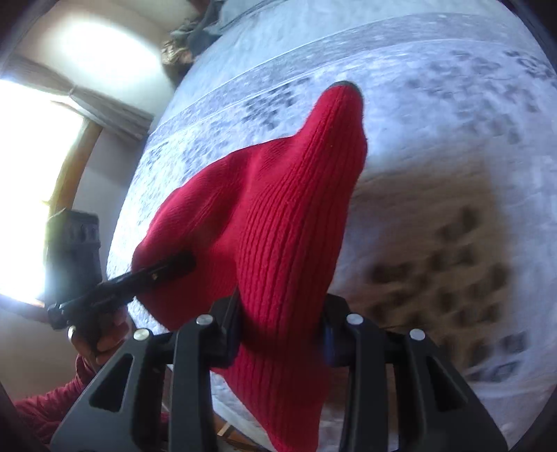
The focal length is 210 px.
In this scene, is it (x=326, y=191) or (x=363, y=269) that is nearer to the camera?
(x=326, y=191)

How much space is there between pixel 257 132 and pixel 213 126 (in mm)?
195

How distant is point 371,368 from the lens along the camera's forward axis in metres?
0.050

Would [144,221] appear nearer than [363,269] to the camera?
No

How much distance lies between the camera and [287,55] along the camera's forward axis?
412mm

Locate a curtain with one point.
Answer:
(110, 110)

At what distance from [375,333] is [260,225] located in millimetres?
62

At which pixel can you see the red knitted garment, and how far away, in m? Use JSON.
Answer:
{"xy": [279, 226], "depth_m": 0.085}

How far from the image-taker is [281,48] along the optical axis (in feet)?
1.452

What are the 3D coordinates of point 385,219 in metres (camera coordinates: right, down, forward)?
(0.102, -0.009, 0.189)

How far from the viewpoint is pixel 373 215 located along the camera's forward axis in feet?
0.647

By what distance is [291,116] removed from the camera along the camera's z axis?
33.3 cm

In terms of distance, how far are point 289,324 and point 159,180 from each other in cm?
68.5

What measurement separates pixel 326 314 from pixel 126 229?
84.9 centimetres

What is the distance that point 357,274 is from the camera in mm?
191

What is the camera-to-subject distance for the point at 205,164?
458 mm

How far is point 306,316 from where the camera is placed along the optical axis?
0.081 meters

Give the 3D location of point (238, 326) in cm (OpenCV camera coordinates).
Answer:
(-1.7, 4.1, 8.3)

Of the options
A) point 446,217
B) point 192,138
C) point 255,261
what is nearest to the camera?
point 255,261
